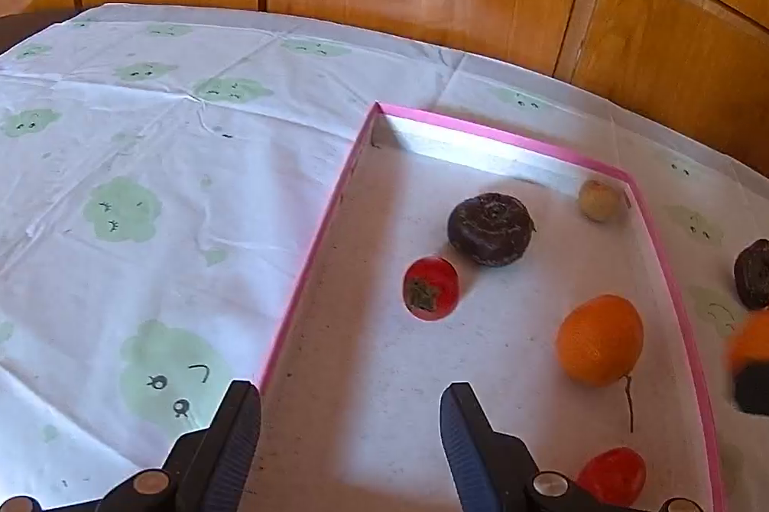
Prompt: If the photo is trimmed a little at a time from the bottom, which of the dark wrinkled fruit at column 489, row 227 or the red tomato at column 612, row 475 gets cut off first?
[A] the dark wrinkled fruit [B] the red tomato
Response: B

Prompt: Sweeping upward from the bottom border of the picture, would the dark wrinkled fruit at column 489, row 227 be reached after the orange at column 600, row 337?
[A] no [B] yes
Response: B

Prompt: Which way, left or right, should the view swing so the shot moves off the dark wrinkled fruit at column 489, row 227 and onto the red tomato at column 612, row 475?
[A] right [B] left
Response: A

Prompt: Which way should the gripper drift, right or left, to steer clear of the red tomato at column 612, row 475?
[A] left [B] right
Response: A

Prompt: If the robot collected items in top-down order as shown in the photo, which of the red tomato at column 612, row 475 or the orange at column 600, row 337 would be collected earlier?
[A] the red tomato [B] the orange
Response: B

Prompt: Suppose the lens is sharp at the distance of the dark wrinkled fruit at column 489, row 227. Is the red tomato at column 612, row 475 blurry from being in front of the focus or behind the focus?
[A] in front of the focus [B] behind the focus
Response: A

